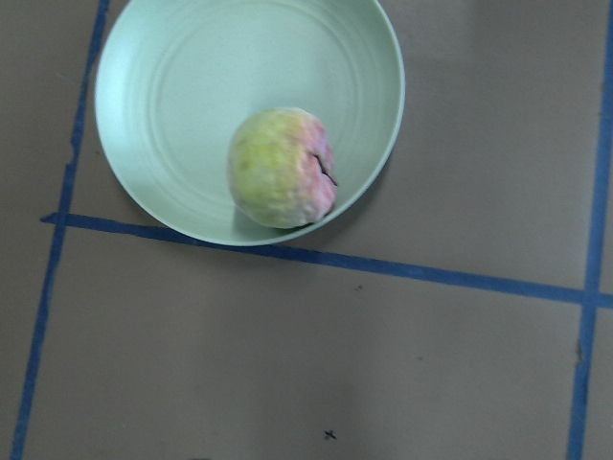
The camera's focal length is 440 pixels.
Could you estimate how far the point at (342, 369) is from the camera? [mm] about 324 mm
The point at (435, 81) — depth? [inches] about 13.2 in
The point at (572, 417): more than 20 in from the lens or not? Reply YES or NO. NO
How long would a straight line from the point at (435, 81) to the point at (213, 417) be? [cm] about 30.3 cm
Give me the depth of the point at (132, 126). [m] about 0.344 m
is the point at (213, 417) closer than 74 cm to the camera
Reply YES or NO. YES
